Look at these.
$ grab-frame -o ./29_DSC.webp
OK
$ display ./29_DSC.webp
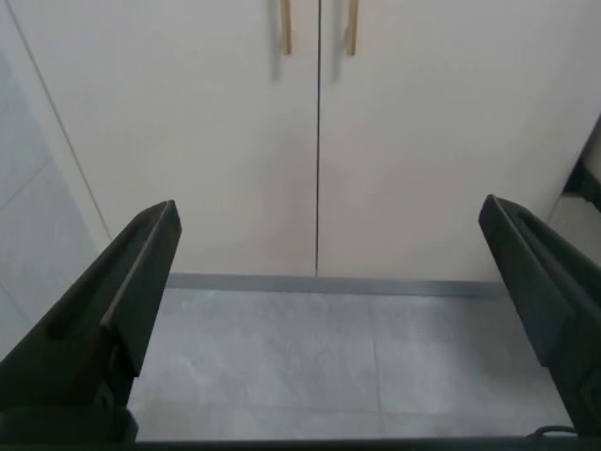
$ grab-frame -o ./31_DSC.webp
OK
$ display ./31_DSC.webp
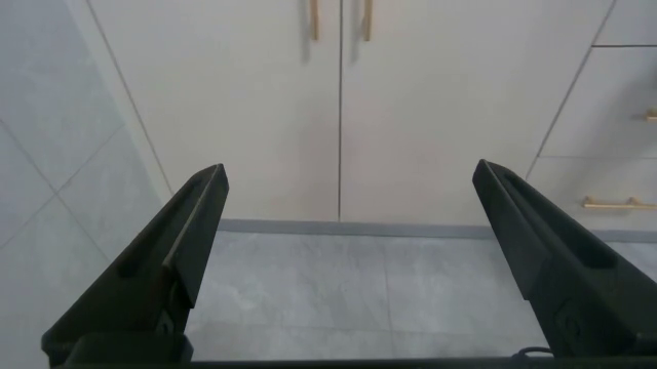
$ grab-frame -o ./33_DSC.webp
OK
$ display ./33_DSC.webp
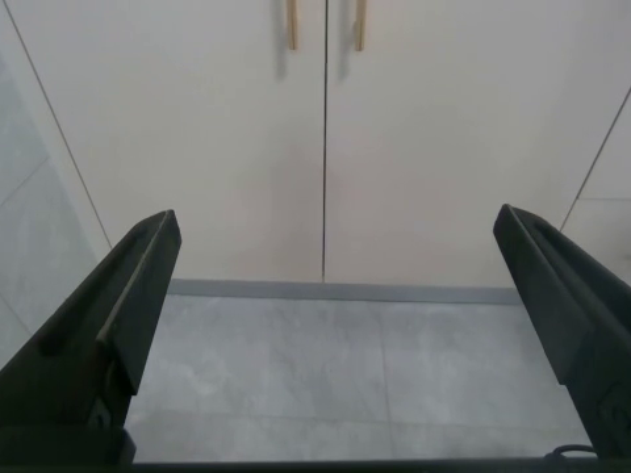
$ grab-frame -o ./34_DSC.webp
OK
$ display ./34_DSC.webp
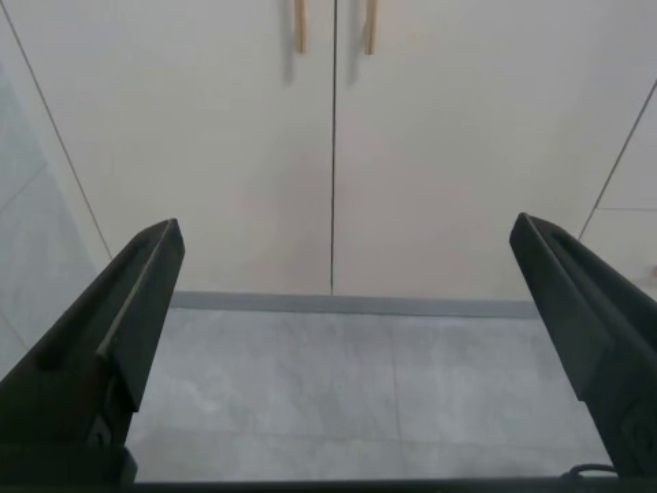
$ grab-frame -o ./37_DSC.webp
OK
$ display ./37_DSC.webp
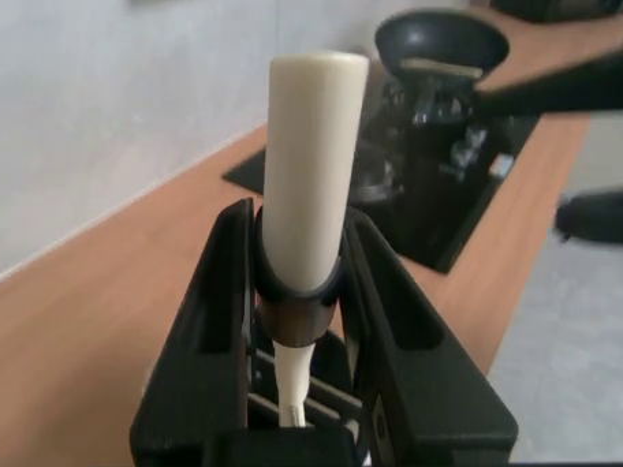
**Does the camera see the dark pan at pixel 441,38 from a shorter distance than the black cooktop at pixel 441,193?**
no

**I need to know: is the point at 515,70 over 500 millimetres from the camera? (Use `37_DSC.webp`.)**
yes

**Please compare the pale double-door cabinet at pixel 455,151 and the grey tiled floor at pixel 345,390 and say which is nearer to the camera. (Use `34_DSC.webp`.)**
the pale double-door cabinet

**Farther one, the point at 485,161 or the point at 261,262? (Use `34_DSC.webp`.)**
the point at 261,262

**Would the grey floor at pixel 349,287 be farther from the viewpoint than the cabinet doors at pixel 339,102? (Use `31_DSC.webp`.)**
yes

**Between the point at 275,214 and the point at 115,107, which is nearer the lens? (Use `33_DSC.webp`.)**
the point at 115,107

